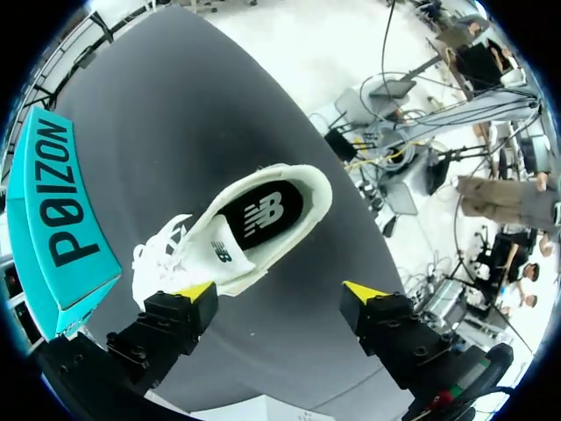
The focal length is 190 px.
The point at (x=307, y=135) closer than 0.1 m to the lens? No
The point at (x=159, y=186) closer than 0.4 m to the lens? Yes
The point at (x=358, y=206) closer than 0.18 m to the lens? No
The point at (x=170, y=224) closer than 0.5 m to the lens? Yes
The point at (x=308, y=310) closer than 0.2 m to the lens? No
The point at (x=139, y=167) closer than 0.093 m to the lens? No
